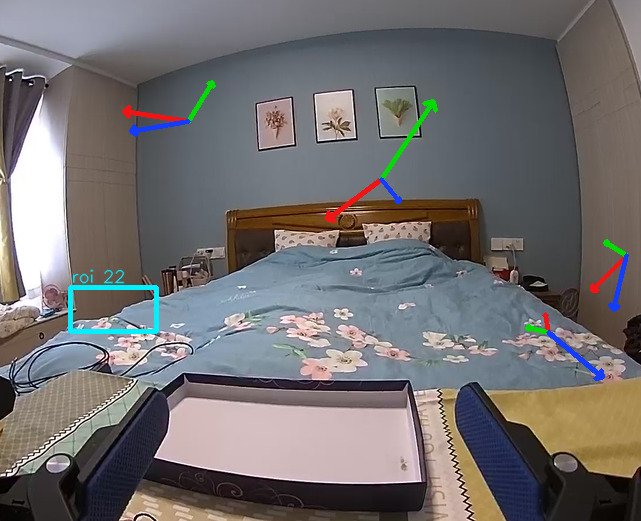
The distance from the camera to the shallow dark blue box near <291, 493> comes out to 23 cm.
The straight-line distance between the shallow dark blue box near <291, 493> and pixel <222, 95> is 293 cm.
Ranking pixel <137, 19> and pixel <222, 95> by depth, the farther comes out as pixel <222, 95>.
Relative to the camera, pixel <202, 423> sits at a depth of 36 cm.
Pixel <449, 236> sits 223 cm from the camera.
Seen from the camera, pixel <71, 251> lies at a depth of 211 cm.
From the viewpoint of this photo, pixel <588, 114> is 180 cm away.
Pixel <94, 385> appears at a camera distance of 45 cm.
